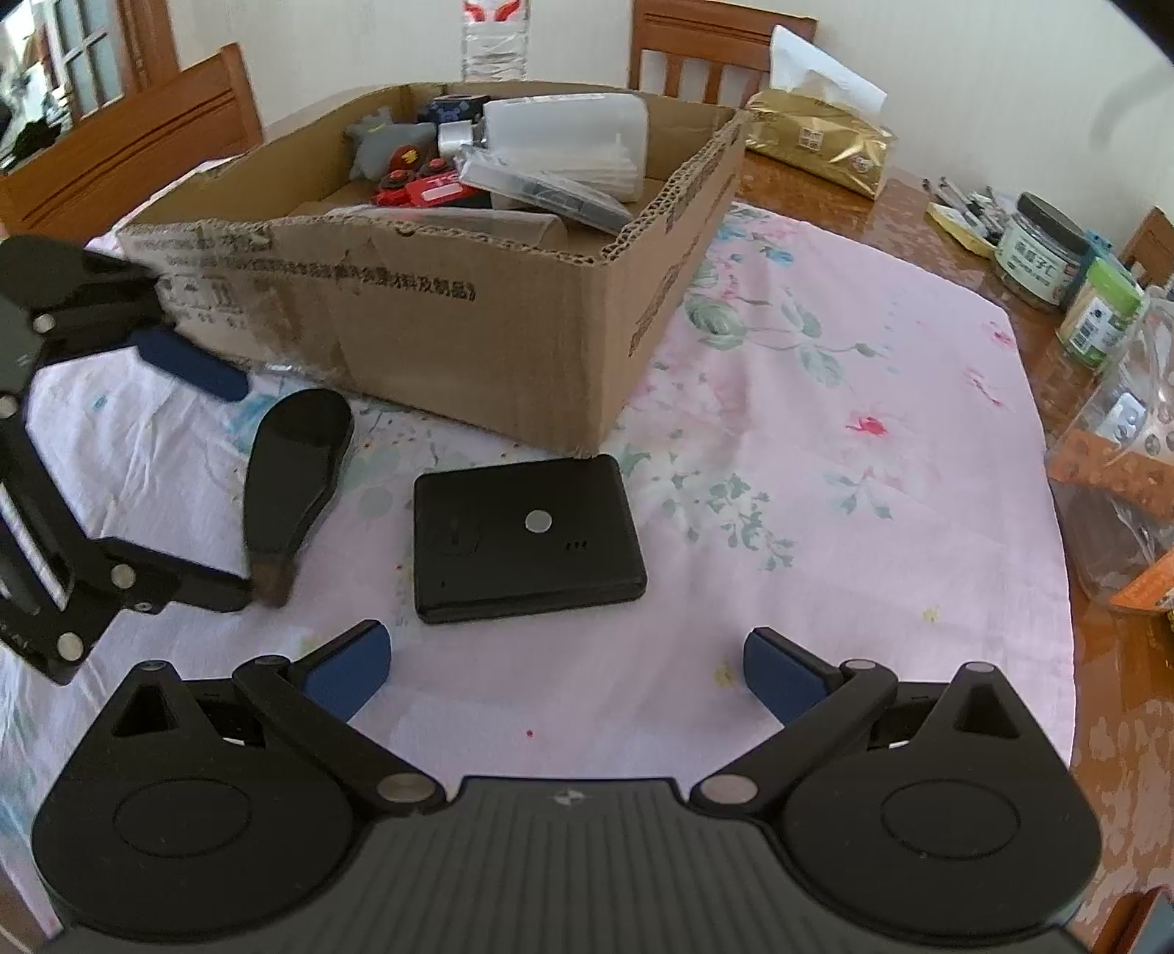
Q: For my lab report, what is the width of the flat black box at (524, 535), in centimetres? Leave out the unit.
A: 6.6
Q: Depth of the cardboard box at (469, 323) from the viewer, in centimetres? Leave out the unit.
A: 14.6
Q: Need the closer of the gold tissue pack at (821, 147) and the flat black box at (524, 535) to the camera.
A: flat black box
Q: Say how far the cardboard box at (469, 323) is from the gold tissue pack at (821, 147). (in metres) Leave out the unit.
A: 0.397
